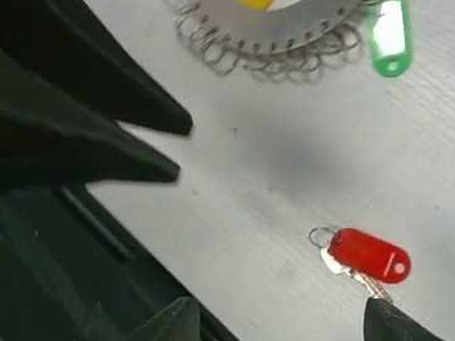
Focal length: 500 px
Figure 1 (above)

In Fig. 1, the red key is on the right.
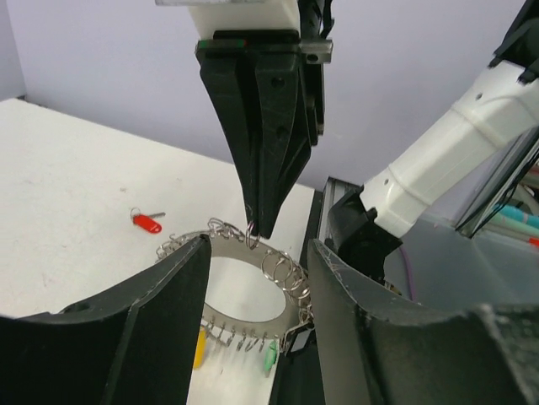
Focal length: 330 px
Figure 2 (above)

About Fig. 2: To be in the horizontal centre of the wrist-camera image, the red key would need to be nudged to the right.
